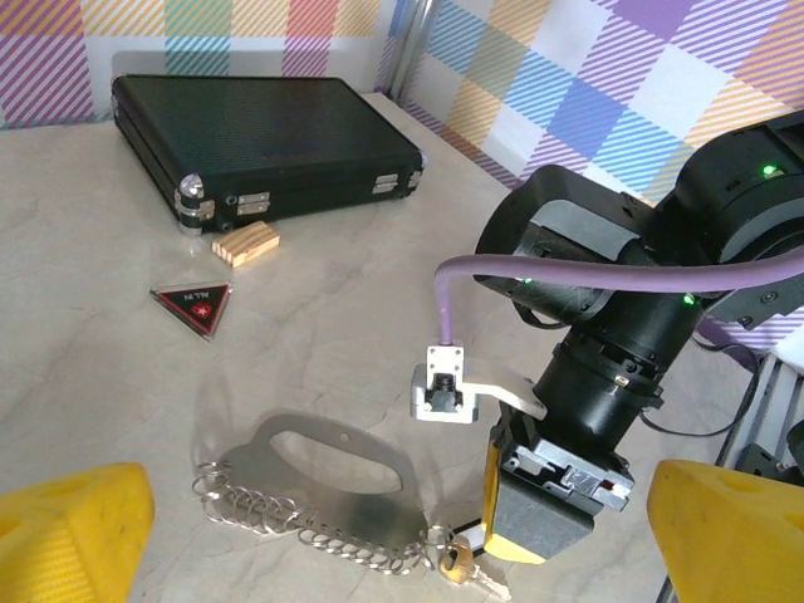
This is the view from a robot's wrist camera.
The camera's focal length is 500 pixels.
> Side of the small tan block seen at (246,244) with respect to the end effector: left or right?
Left.
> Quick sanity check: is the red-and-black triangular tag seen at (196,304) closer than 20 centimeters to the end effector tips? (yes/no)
No.
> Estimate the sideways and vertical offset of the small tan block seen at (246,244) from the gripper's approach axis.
Left by 141 millimeters, down by 84 millimeters.
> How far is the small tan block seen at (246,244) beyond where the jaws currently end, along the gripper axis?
Approximately 381 millimeters.
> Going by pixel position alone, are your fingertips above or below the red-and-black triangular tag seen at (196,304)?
Below.
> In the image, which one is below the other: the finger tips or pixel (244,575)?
Pixel (244,575).
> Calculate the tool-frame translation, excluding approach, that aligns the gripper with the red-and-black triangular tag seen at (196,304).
Left by 167 millimeters, down by 110 millimeters.
